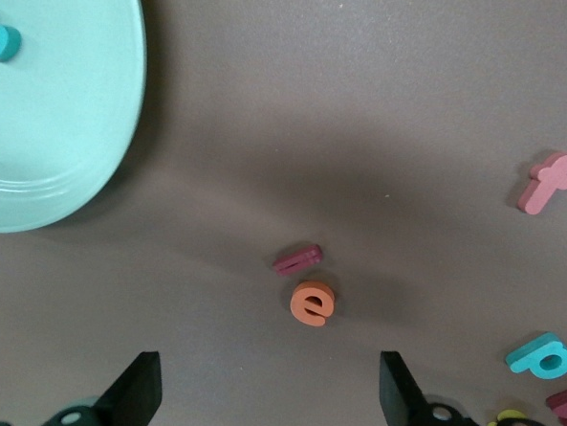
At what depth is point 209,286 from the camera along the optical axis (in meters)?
0.225

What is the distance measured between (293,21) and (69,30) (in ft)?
0.348

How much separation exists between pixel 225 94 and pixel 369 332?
15.8 cm

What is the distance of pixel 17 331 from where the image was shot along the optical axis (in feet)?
0.850

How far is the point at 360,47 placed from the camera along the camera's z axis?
6.68 inches

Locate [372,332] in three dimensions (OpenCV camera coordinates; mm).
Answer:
(54, 72, 221)

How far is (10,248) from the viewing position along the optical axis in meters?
0.235

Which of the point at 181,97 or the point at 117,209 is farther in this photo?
the point at 117,209

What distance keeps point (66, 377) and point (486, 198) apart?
301 millimetres

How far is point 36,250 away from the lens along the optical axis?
23.2 cm

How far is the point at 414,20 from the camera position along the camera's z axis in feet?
0.534

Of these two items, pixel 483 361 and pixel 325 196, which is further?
pixel 483 361

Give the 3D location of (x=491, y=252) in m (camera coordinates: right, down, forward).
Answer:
(0.112, 0.021, 0.194)

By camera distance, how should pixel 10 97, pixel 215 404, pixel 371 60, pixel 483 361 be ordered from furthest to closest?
pixel 215 404 > pixel 483 361 > pixel 10 97 > pixel 371 60

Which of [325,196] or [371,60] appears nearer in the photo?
[371,60]

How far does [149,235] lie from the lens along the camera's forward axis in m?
0.218

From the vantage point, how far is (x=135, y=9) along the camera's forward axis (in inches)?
5.94

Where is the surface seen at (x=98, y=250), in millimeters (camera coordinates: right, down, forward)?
(-112, 23, 226)

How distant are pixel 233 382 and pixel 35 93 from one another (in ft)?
0.678

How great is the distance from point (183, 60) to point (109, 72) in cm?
3.6

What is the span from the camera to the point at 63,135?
0.196m

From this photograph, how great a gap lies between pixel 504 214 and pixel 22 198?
0.840ft

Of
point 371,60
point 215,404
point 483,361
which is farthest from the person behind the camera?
point 215,404
